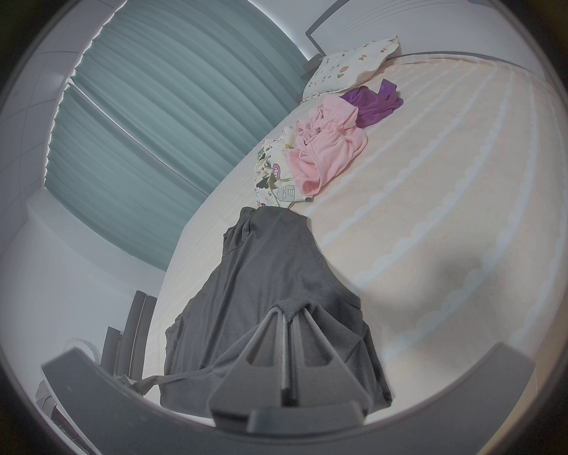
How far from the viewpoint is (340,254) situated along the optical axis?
7.54 inches

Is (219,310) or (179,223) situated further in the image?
(179,223)

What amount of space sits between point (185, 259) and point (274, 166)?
2.223 feet

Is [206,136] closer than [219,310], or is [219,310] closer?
[219,310]

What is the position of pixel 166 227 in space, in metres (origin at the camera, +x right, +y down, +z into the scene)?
(-1.525, -0.002, 1.707)

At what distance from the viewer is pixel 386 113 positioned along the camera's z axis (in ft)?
0.875

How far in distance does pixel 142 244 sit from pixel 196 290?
7.201ft

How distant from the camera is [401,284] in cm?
12.4

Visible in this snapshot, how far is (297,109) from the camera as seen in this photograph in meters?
0.926

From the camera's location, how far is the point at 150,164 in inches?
47.74

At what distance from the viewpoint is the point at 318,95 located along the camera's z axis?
2.469 feet

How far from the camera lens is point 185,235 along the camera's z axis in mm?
1113

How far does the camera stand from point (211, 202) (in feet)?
3.239

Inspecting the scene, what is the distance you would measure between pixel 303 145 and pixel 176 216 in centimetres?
192.2

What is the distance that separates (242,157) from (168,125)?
0.814 meters

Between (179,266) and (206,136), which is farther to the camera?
(206,136)

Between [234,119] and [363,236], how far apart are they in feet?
5.159

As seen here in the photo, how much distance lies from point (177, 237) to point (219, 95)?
5.803 feet

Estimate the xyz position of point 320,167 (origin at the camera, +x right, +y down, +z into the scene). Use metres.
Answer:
(0.065, -0.106, 0.260)

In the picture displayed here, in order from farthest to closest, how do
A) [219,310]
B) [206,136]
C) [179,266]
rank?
1. [206,136]
2. [179,266]
3. [219,310]

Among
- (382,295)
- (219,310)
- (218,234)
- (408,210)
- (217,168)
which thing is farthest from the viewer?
(217,168)

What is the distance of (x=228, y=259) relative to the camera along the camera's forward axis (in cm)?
35.7

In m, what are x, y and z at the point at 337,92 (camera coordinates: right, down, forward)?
(0.254, -0.636, 0.557)
